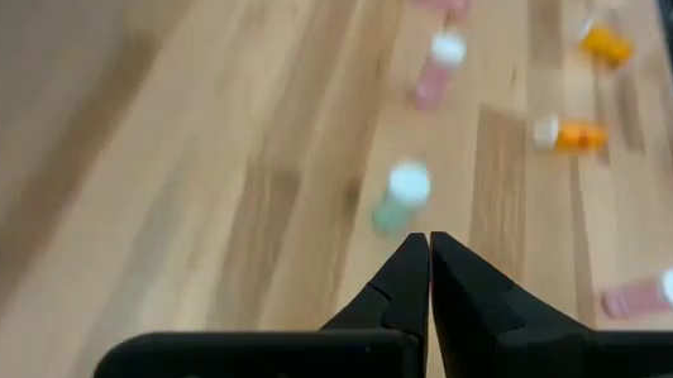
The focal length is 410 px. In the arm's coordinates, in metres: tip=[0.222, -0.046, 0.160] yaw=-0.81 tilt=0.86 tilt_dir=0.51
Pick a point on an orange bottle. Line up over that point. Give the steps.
Orange bottle: at (561, 135)
Spot straight below the gripper: (330, 331)
Offset right in the picture ≈ 0.195 m
Offset up in the picture ≈ 0.171 m
Picture right, in the arm's axes = (cos(yaw), sin(yaw)) = (cos(-0.81), sin(-0.81)) = (0.689, -0.724)
Picture up, in the arm's axes = (-sin(yaw), cos(yaw)) = (0.724, 0.689)
Move = offset right × picture right + offset up × picture up = 0.195 × (0.689, -0.724) + 0.171 × (0.724, 0.689) = (0.258, -0.023) m
Target = tip + move = (0.222, -0.046) + (0.258, -0.023) = (0.480, -0.069) m
Length of the move = √(0.258² + (-0.023)²) = 0.259 m
Lined up to begin with (within 0.02 m)? 0.259 ≥ 0.02, so no
